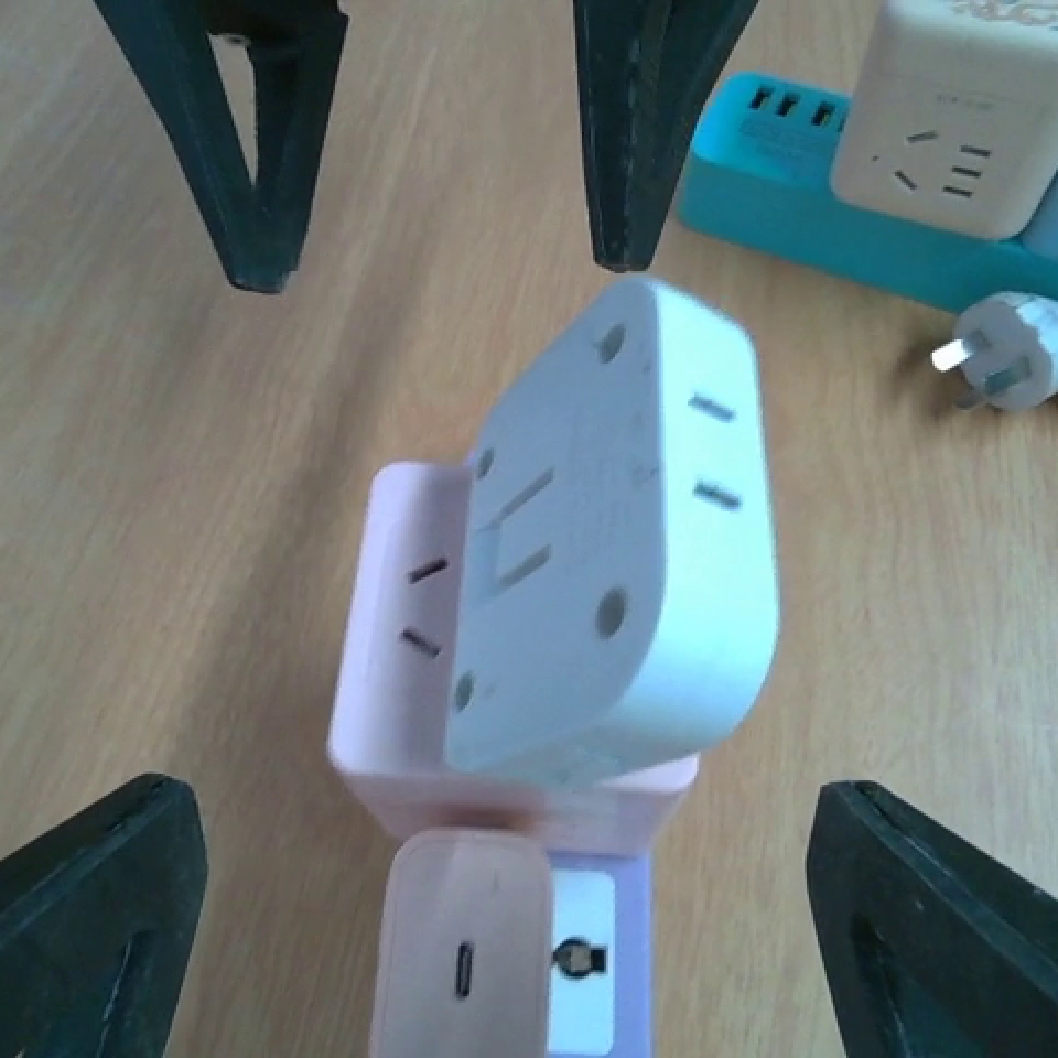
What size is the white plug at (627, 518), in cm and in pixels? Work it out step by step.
Physical span ≈ 6.5 cm
Edges: (602, 780), (650, 282)
Apparent span = √((650 − 602)² + (780 − 282)²) = 500 px
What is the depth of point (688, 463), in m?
0.100
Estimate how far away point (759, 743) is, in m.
0.223
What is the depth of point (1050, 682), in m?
0.226
